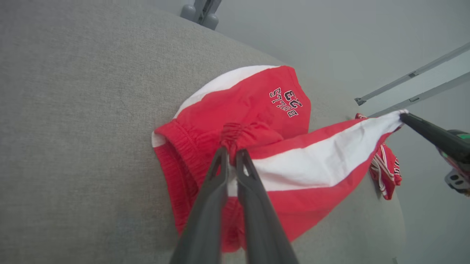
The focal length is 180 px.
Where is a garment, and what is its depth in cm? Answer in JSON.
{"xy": [384, 169], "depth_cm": 37.5}
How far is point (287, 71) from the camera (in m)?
0.347
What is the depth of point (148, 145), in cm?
17.4
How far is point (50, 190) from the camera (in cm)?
12.5
